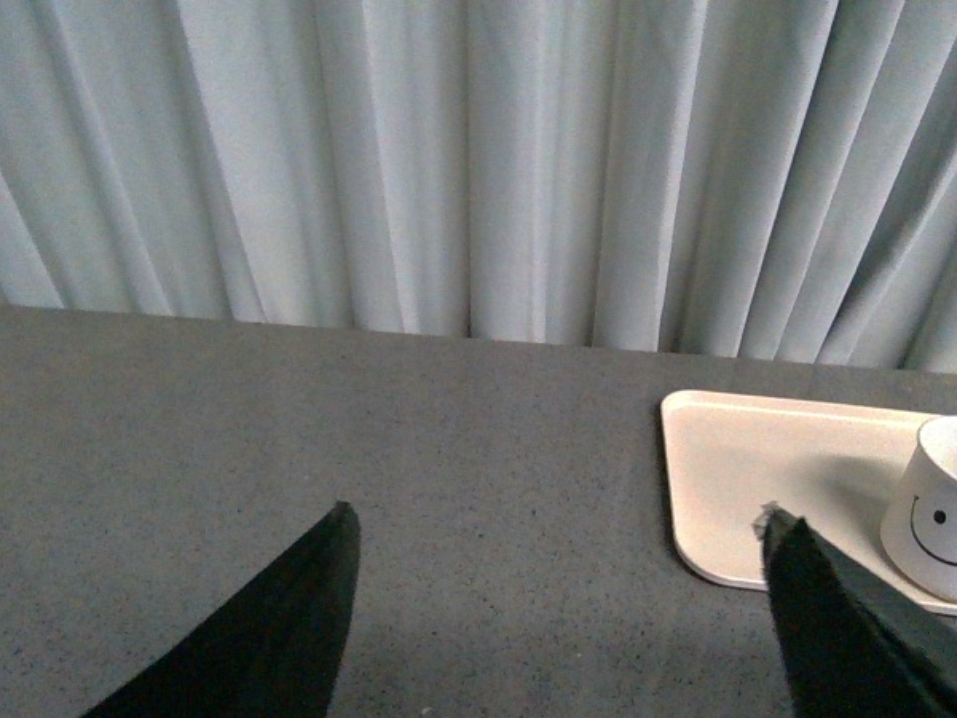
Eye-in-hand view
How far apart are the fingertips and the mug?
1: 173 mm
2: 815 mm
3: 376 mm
3

